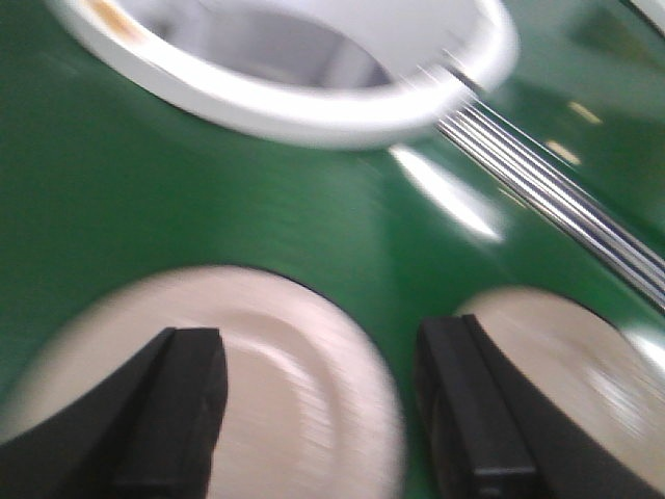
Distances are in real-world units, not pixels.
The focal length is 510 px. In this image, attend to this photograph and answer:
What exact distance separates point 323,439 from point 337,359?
0.05m

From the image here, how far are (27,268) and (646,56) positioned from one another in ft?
3.67

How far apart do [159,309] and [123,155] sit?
173mm

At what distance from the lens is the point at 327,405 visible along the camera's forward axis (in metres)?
0.34

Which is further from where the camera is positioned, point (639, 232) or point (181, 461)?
point (639, 232)

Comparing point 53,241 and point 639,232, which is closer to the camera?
point 53,241

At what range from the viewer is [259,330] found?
0.34 meters

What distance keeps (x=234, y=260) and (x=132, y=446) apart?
33.2cm

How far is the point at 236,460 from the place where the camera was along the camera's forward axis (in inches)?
12.14

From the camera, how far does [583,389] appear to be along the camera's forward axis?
421 millimetres

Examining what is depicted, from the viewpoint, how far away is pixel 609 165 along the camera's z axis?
722 millimetres

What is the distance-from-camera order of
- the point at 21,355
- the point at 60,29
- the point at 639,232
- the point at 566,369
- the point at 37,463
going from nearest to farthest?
the point at 37,463 → the point at 21,355 → the point at 566,369 → the point at 60,29 → the point at 639,232

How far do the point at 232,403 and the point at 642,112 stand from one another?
0.84 m

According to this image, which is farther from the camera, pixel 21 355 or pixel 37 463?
pixel 21 355

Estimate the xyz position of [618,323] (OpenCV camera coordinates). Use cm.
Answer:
(30.0, 9.8, 52.4)

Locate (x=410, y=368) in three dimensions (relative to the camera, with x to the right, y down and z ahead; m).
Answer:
(0.069, 0.112, 0.408)

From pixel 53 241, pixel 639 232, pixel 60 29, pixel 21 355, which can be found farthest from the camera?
pixel 639 232

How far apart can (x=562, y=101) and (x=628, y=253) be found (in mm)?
292

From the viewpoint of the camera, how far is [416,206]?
1.728 feet

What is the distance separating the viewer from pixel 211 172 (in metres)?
0.46

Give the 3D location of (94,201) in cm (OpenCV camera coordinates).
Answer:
(-18.0, -2.1, 40.1)

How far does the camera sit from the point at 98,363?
0.966 ft

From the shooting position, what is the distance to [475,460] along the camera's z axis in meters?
0.07
